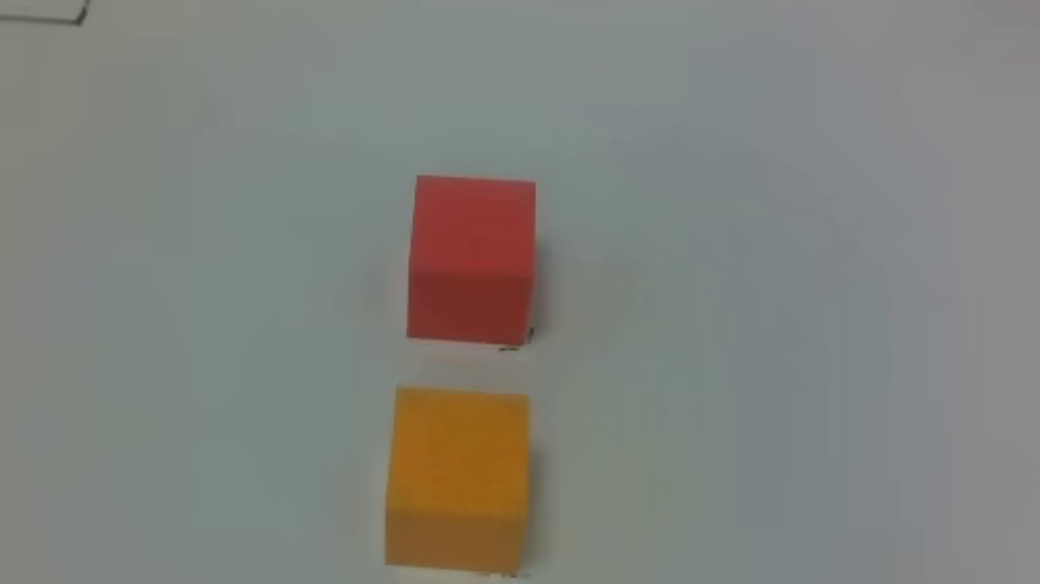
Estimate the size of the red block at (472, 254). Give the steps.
True size ≈ 5.5 cm
Endpoints: (465, 341), (479, 179)
Size in pixels = sqrt((479 - 465)^2 + (341 - 179)^2) = 163 px
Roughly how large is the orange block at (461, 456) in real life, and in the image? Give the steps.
True size ≈ 5.4 cm
Endpoints: (452, 567), (467, 393)
Size in pixels = sqrt((467 - 452)^2 + (567 - 393)^2) = 175 px
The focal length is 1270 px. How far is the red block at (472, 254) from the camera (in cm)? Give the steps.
Distance = focal length * true size / size in pixels = 1270 * 5.5 / 163 = 42.9 cm
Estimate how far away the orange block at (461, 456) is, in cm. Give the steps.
Distance = focal length * true size / size in pixels = 1270 * 5.4 / 175 = 39.2 cm
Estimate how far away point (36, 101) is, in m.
0.499
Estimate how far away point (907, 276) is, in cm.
46.4
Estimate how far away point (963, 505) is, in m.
0.412
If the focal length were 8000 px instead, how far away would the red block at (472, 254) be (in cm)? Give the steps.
Distance = focal length * true size / size in pixels = 8000 * 5.5 / 163 = 269.9 cm
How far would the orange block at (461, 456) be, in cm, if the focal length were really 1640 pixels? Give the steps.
Distance = focal length * true size / size in pixels = 1640 * 5.4 / 175 = 50.6 cm
